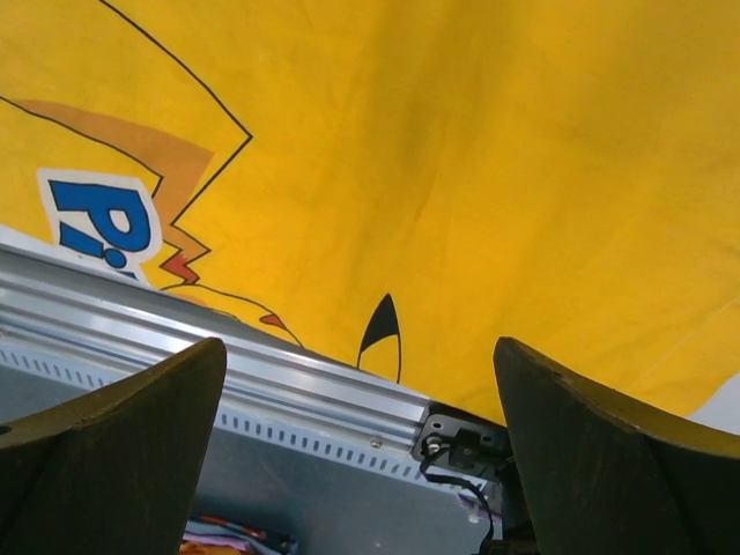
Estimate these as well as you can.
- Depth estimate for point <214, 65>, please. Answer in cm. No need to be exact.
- approximately 22 cm
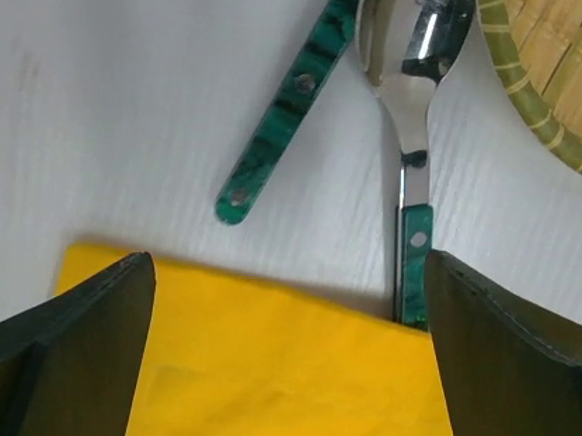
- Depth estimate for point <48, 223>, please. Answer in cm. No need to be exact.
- approximately 20 cm
